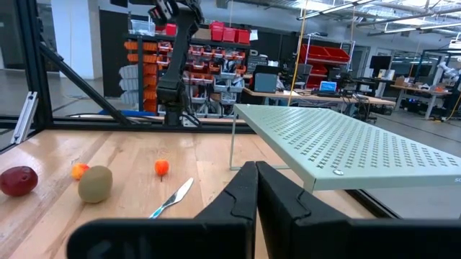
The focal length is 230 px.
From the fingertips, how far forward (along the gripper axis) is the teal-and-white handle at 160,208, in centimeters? 20.8 cm
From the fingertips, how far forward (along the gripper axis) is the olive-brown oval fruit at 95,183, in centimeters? 21.4 cm
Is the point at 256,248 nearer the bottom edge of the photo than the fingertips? yes
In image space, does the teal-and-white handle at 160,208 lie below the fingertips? yes
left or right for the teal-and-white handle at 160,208 left
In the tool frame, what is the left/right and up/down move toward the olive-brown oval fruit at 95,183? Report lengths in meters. 0.227 m left / 0.151 m down
